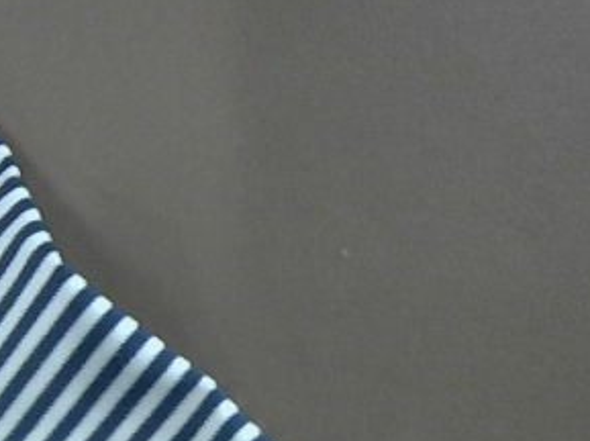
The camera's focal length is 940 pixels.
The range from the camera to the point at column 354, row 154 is 18.3 cm.
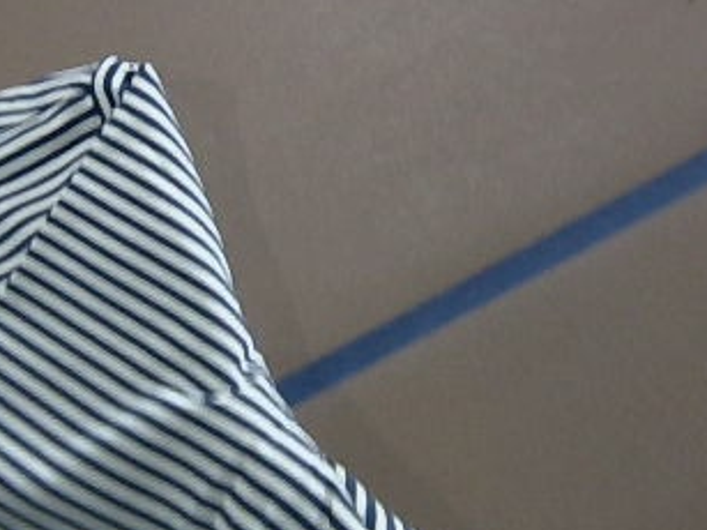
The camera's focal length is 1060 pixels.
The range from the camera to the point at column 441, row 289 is 32.6 cm.
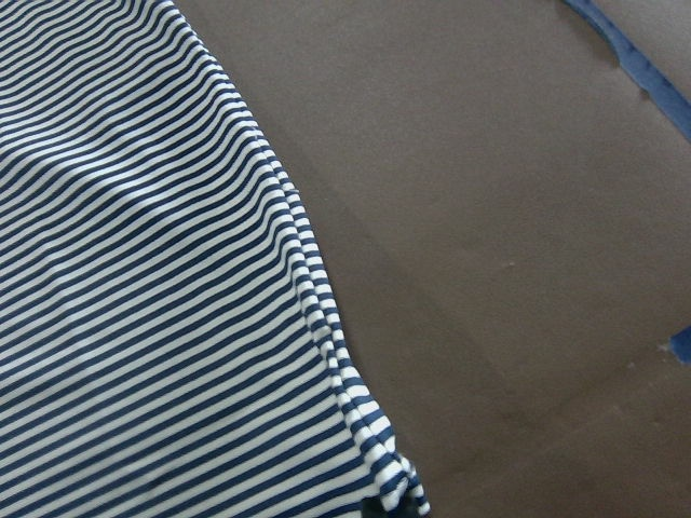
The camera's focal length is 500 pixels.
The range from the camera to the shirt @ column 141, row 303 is 21.6 cm.
